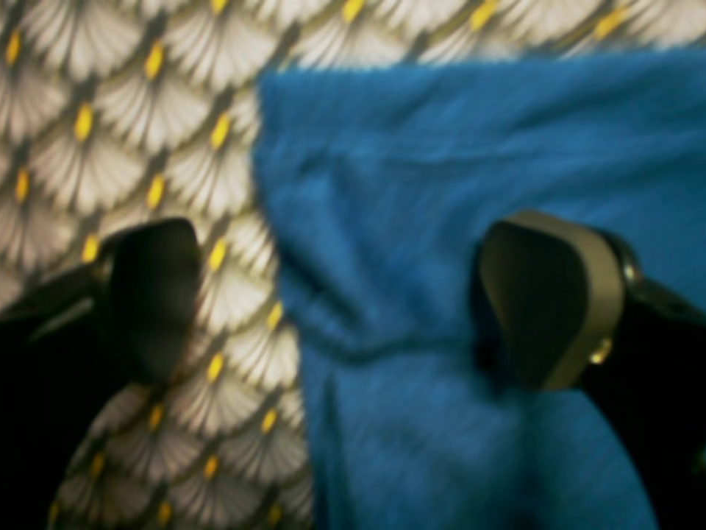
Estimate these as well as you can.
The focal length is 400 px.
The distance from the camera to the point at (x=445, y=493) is 138 millimeters.
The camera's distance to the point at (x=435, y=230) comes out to 123 millimeters.
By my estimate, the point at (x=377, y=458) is 132 millimeters from the camera.
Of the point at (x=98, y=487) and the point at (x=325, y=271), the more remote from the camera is the point at (x=98, y=487).
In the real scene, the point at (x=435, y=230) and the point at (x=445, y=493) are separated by 91 millimeters, point to point.
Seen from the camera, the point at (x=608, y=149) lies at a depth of 118 millimeters.
